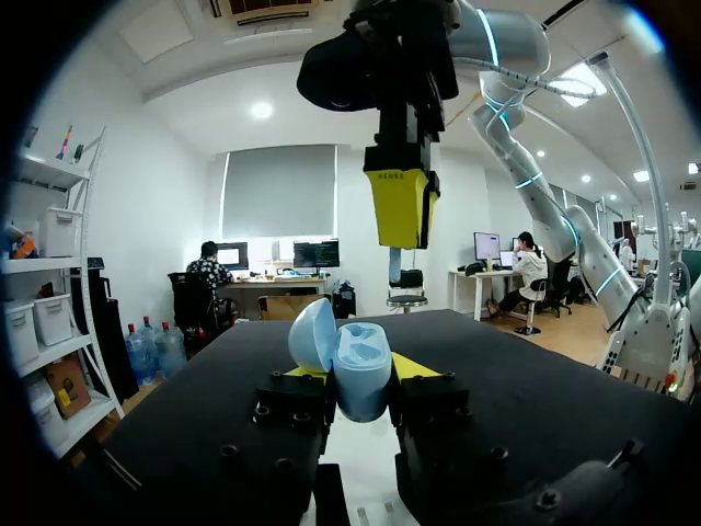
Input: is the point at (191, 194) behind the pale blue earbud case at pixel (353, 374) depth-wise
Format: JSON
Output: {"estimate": true}
